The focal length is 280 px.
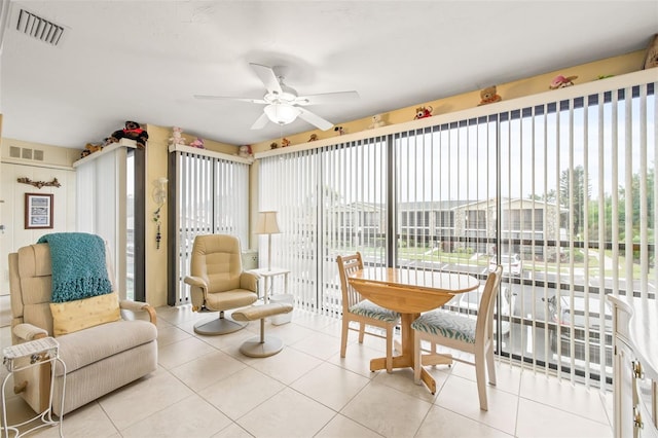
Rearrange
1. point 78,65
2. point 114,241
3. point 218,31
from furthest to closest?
point 114,241 > point 78,65 > point 218,31

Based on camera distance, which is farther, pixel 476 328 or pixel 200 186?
pixel 200 186

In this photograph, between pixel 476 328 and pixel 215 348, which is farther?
pixel 215 348

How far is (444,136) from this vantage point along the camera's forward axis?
280 centimetres

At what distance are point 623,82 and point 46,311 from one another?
14.7ft

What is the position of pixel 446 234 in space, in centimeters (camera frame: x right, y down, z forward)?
(116, 16, 277)

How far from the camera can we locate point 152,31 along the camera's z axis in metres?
1.90

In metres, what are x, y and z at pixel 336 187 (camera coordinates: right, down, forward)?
(0.10, -0.40, 3.62)

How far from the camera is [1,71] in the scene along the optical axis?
2369 millimetres

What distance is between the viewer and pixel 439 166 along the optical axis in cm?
282

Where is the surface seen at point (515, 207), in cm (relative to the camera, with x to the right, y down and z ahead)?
(161, -10, 242)

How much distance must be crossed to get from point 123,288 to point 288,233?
2.37 metres

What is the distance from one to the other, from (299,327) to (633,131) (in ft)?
11.1

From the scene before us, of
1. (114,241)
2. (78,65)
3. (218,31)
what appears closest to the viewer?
(218,31)

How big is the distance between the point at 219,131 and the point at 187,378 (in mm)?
3176

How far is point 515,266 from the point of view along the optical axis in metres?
2.43

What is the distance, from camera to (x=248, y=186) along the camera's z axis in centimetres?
482

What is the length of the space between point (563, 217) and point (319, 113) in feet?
8.51

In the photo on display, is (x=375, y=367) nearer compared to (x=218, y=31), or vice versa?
(x=218, y=31)

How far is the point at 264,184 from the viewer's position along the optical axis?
4.49 metres

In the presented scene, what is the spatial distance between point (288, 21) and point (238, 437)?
255 centimetres

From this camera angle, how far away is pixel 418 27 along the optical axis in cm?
188

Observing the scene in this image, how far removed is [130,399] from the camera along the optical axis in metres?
1.96
